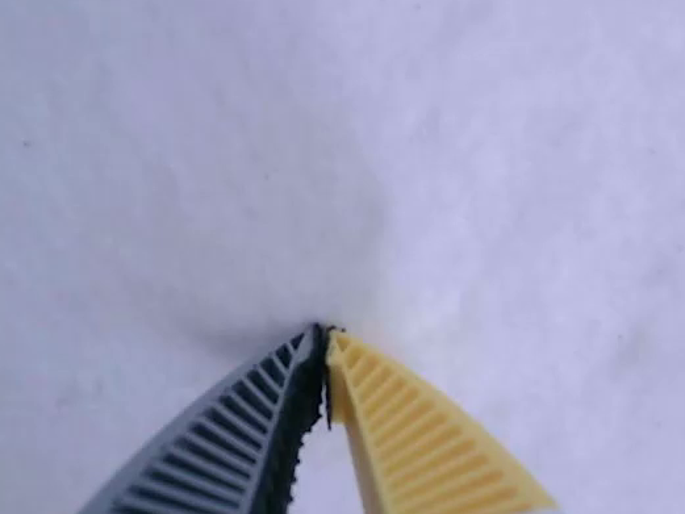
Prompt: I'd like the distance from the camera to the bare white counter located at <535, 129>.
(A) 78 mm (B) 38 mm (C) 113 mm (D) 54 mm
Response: (C) 113 mm

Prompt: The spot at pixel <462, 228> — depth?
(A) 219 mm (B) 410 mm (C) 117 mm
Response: (C) 117 mm

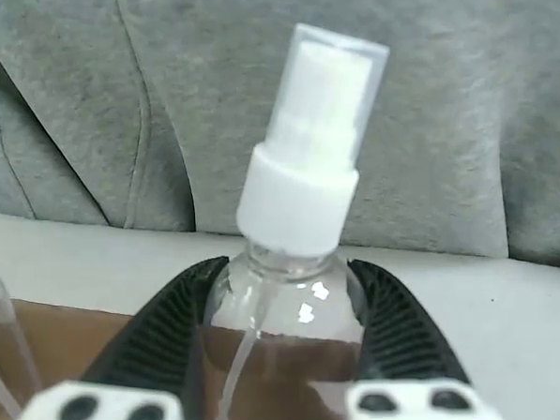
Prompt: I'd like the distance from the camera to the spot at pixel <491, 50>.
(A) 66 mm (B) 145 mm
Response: (B) 145 mm

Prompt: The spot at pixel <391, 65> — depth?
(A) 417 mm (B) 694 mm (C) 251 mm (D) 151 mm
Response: (D) 151 mm

